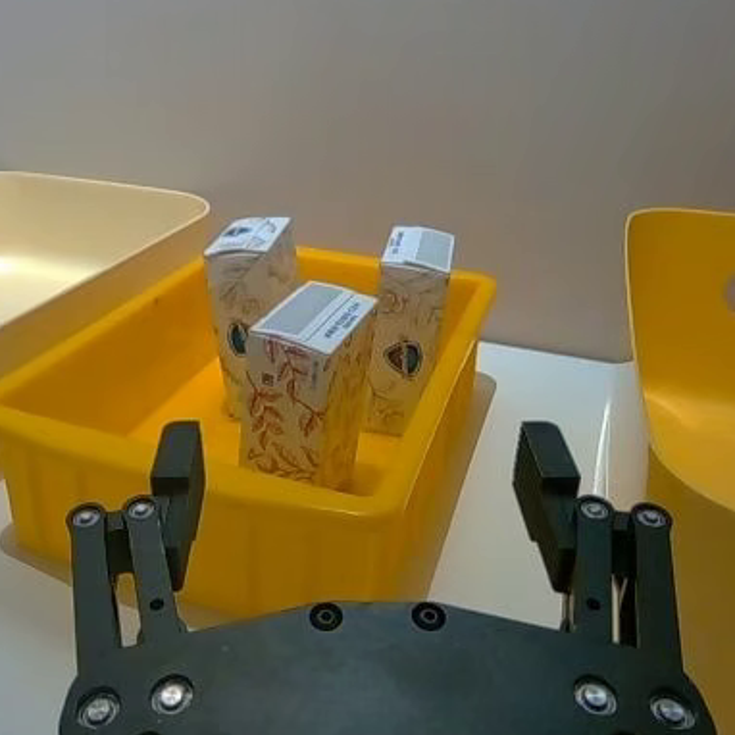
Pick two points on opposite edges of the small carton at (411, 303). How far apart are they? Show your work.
True size ≈ 11.1 cm
Edge pixels: (397, 434), (420, 228)
Size in pixels = sqrt((420 - 397)^2 + (434 - 228)^2) = 207 px
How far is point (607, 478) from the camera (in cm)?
38.4
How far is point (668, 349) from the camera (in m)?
0.443
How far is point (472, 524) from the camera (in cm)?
35.3
